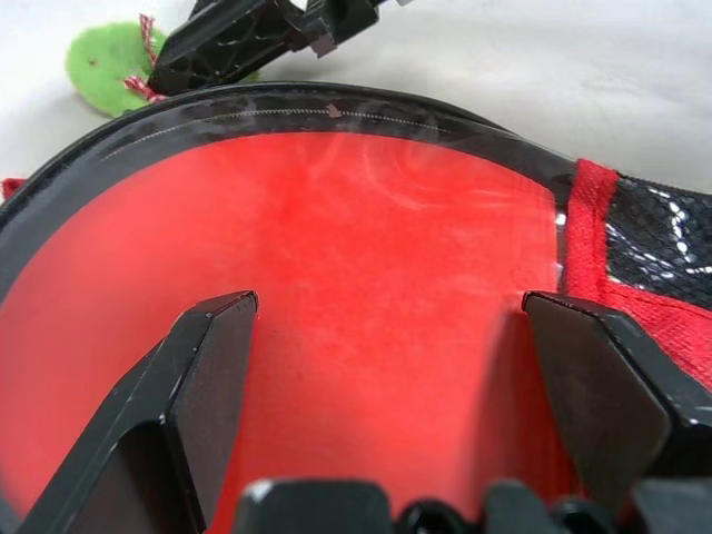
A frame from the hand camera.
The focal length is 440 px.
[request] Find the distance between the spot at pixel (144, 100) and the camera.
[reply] About 6.9 inches.
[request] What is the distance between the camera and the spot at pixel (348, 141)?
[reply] About 5.8 inches.
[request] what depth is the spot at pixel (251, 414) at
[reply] About 3.8 inches.
